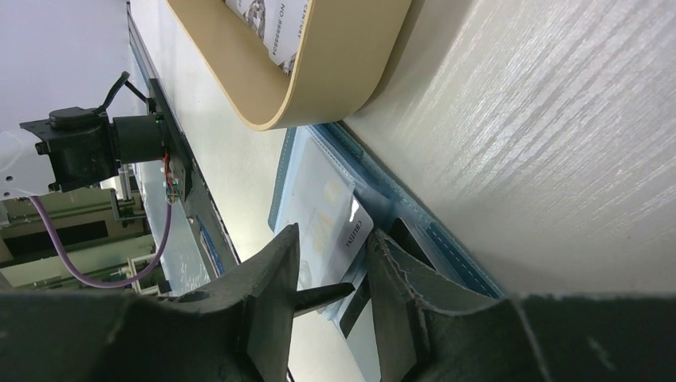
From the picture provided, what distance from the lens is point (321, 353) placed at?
0.734ft

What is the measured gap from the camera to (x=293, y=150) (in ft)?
0.583

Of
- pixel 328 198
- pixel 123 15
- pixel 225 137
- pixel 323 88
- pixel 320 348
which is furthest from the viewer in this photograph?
pixel 123 15

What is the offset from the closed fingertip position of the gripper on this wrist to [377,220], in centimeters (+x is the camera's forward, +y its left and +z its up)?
(-1.2, -1.8, 0.6)

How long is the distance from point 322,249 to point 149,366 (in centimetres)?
13.4

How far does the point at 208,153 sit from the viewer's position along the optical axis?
1.151 feet

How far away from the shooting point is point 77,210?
4130 millimetres

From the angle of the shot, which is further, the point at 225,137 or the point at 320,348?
the point at 225,137

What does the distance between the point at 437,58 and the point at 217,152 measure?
0.852 ft

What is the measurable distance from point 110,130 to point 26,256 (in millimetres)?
4975

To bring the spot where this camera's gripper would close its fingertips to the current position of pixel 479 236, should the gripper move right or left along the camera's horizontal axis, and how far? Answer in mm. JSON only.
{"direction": "right", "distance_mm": 48}

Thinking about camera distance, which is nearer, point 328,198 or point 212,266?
point 328,198

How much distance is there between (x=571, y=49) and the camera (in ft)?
0.268

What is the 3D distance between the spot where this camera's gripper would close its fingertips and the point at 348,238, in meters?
0.008

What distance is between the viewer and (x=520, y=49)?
3.59 inches

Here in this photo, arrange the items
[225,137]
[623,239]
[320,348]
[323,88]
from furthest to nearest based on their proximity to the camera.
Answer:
[225,137]
[320,348]
[323,88]
[623,239]

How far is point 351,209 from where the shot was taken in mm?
144

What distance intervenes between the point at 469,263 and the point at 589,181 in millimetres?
43

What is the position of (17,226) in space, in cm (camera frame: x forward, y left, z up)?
(411.7, 384.4, -41.1)

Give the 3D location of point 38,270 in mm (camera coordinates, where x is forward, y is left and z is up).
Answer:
(3921, 3417, -904)

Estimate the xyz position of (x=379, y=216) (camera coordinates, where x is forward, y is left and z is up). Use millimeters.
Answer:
(136, -17, -9)

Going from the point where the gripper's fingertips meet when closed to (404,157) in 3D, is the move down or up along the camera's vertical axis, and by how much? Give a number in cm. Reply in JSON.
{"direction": "up", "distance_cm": 3.0}

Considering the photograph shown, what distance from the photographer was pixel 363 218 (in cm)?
13.8

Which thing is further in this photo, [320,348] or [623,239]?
[320,348]

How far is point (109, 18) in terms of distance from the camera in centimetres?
61.0
